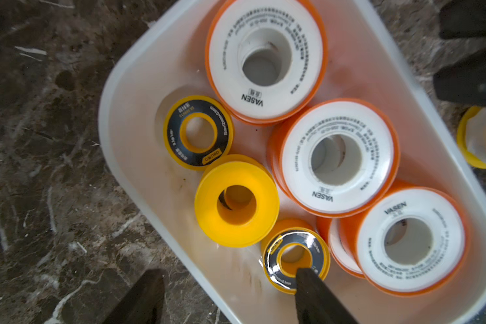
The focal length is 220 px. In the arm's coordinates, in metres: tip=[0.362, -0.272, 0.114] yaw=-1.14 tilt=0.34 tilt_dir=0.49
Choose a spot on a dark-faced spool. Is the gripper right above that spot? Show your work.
Dark-faced spool: at (295, 257)
Going straight down, the gripper lands at: (229, 218)
Offset right in the picture ~ 0.056 m
Offset up in the picture ~ -0.046 m
Picture right, in the arm's axes = (cos(yaw), sin(yaw)) = (cos(-1.14), sin(-1.14)) = (0.418, -0.909)
Picture up, in the arm's axes = (-sin(yaw), cos(yaw)) = (0.909, 0.418)
Move = offset right * picture right + offset up * picture up = 0.056 * (0.418, -0.909) + (-0.046) * (0.909, 0.418) = (-0.018, -0.070) m
New position = tip + move = (0.362, -0.272) + (-0.018, -0.070) = (0.344, -0.342) m
Length of the move = sqrt((-0.018)**2 + (-0.070)**2) = 0.072 m
Lined up (within 0.02 m)? 0.072 >= 0.02, so no
